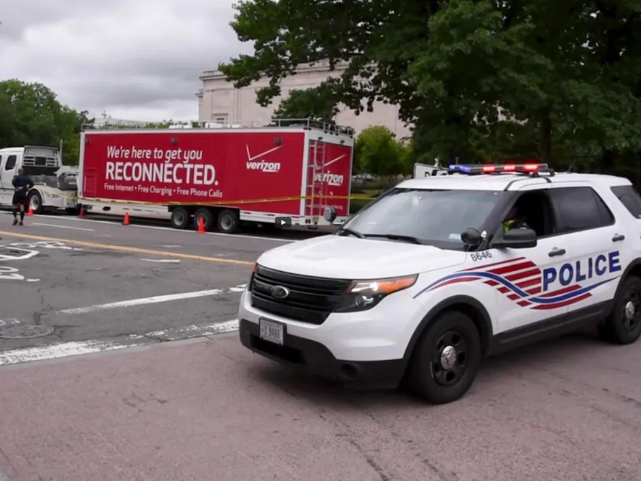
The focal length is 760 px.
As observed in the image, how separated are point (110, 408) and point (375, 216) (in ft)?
9.61

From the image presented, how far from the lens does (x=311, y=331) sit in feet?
18.4

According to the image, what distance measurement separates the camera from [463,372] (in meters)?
6.01

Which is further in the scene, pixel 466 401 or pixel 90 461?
pixel 466 401

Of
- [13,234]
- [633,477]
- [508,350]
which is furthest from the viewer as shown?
[13,234]

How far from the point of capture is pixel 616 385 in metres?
6.53

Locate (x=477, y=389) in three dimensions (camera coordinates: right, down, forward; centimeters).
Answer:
(131, 124, 634)

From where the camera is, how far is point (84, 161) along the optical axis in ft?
88.5

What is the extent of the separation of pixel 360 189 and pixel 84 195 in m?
31.1

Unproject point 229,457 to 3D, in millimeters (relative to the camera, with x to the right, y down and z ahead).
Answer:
(-574, 1371, 4786)

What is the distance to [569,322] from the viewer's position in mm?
7099

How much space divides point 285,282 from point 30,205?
1033 inches

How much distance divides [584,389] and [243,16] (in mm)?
23943

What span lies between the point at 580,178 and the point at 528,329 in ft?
6.51

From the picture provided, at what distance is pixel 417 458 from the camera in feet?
15.8

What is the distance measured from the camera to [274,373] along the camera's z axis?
6748 millimetres

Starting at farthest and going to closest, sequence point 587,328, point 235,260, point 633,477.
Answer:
point 235,260 → point 587,328 → point 633,477

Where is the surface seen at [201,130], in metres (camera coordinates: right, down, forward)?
(-3.66, -3.36, 23.18)

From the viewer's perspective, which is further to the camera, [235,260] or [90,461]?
[235,260]

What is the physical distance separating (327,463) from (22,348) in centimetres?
429

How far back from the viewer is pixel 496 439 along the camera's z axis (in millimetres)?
5164

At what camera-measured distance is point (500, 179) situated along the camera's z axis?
279 inches

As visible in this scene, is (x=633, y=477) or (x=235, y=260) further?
(x=235, y=260)
